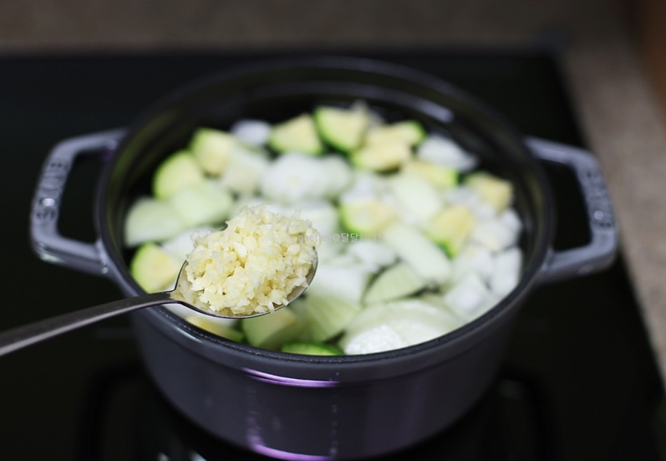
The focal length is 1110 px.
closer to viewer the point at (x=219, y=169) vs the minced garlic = The minced garlic.
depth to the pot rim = 447 mm.
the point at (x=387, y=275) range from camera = 531 mm.
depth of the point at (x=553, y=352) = 577 mm.
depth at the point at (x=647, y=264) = 626 mm.
